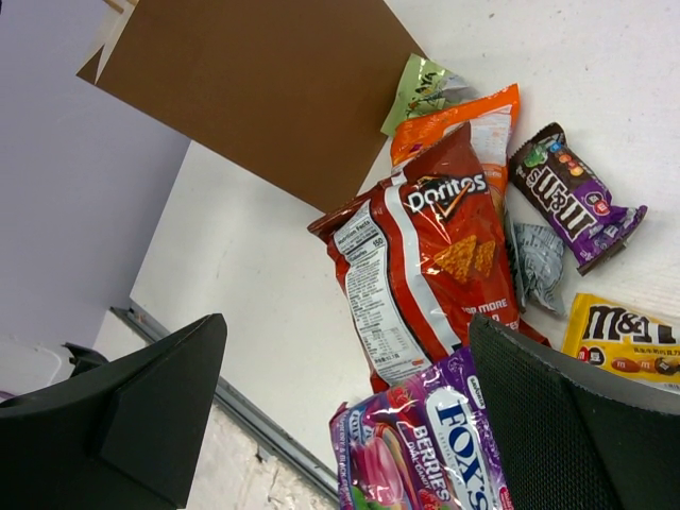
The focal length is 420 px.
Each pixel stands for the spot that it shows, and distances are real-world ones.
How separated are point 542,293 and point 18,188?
786 mm

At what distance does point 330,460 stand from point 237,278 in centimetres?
28.4

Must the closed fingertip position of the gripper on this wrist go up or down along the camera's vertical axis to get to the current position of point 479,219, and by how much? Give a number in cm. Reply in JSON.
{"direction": "up", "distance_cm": 4.8}

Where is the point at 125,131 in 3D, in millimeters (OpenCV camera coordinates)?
(-412, -242, 767)

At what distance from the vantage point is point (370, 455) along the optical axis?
343mm

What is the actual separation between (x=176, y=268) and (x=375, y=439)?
19.55 inches

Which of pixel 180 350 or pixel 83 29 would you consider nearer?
pixel 180 350

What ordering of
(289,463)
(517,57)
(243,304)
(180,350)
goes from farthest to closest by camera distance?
(243,304) → (289,463) → (517,57) → (180,350)

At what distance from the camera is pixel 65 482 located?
0.217 ft

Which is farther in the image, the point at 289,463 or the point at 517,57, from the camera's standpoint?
the point at 289,463

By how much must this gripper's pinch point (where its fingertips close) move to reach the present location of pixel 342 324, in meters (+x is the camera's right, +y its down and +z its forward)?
(-0.005, 0.049, 0.296)

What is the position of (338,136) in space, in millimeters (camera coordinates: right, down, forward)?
(-11, -130, 433)

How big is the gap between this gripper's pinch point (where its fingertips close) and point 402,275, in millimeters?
178

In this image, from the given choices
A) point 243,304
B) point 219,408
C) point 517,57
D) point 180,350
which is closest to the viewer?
point 180,350

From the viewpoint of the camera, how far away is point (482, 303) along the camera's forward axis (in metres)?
0.292

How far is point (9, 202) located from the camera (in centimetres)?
66.7

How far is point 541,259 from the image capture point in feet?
1.011

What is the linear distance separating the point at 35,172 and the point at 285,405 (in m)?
0.586

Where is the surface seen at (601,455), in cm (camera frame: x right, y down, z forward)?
(4.3, 3.3, 7.0)

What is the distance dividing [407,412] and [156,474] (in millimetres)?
256

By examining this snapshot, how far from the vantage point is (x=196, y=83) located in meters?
0.330

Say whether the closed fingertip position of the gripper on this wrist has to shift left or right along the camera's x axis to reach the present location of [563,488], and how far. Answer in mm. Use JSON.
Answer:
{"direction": "right", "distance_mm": 45}

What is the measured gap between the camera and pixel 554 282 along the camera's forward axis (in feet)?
0.996

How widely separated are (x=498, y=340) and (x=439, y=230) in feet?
0.635

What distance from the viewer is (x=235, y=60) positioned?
0.340 meters

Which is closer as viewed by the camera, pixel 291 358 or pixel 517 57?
pixel 517 57

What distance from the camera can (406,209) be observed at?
1.055 ft
